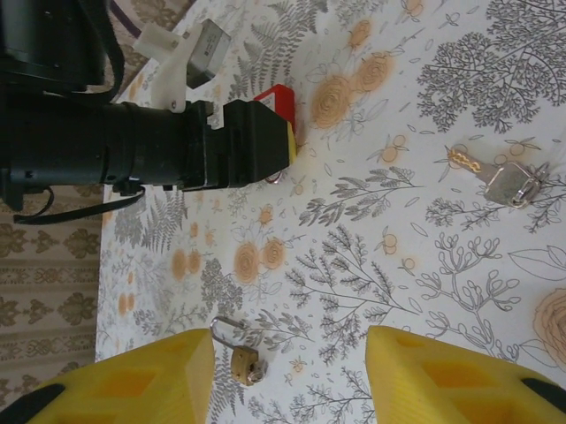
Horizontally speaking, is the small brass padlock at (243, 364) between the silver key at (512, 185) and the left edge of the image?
yes
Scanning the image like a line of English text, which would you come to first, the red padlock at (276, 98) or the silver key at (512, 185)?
the red padlock
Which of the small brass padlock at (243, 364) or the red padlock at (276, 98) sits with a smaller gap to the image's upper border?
the red padlock
